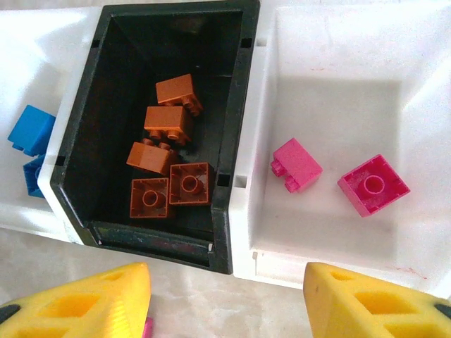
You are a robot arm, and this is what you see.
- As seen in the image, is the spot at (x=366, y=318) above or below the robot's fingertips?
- Below.
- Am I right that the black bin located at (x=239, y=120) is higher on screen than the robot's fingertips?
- Yes.
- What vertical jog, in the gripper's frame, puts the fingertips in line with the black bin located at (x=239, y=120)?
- 0.029m up.
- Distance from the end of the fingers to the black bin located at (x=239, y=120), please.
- About 0.095m.
